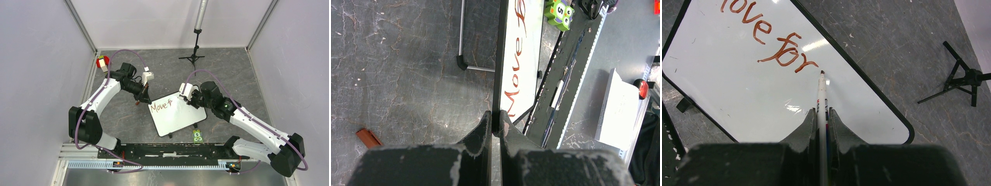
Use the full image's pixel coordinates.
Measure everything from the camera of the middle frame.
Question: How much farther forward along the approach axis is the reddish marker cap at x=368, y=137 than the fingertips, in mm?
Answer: 13 millimetres

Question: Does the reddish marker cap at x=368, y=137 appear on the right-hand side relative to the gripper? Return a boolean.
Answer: False

